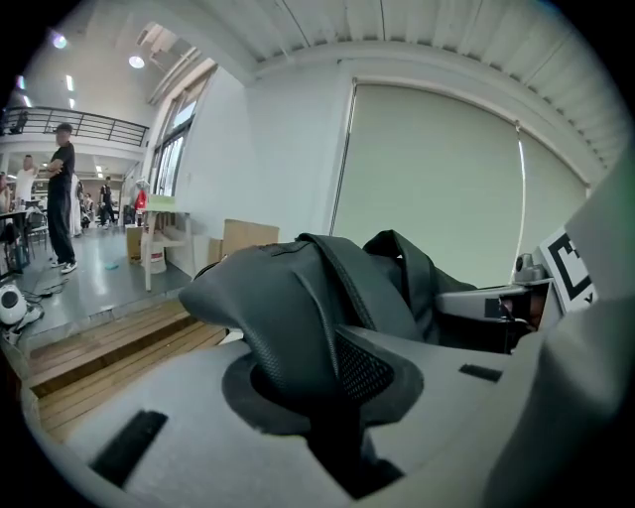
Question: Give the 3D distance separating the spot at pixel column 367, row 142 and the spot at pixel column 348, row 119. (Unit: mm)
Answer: About 285 mm.

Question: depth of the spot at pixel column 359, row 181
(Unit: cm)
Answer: Roughly 110.5 cm.

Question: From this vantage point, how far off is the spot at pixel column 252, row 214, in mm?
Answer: Close to 1216 mm.

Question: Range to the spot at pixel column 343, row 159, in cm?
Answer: About 111.1 cm.

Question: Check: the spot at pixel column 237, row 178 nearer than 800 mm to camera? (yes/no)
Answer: No.

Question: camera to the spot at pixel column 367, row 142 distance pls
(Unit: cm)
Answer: I'd estimate 103.4 cm.

